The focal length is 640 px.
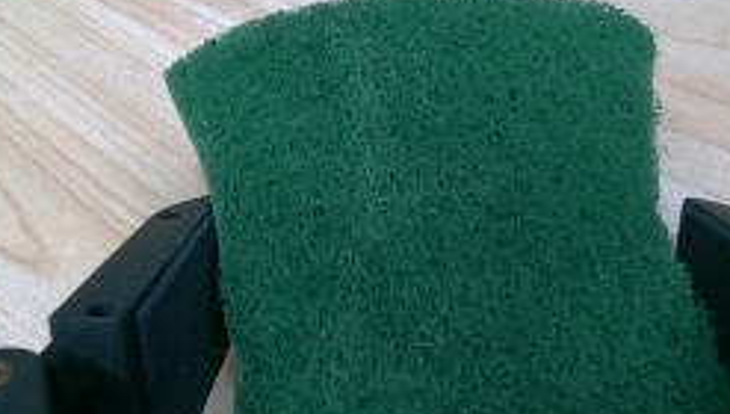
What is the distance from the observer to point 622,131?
0.292ft

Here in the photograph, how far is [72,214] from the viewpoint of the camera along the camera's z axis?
0.121 meters

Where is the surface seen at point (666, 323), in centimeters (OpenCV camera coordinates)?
(3.8, 1.5, 7.9)

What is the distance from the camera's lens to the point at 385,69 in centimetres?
9.3

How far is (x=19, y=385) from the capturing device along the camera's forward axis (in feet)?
0.204

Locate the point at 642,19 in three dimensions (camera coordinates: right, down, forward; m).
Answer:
(0.059, -0.040, 0.133)

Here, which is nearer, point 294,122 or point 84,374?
point 84,374

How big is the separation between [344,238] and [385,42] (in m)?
0.031

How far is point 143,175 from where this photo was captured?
12.4cm

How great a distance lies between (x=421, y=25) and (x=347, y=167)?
26 mm

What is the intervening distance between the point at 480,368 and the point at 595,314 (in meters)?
0.016

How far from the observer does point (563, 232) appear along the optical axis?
3.24 inches

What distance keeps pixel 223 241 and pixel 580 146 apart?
0.166 feet

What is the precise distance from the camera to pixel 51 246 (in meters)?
0.119

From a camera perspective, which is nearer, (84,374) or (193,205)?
(84,374)

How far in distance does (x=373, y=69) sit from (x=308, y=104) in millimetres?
11

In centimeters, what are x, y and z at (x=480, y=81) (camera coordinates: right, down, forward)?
(1.7, -1.8, 9.1)

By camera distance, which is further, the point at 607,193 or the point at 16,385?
the point at 607,193

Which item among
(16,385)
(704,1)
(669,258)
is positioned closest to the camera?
(16,385)

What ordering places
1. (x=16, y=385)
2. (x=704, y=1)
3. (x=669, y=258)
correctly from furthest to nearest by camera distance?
1. (x=704, y=1)
2. (x=669, y=258)
3. (x=16, y=385)

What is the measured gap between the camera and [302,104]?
0.303 ft

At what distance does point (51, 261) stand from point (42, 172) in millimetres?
19

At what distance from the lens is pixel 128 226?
12.0 centimetres
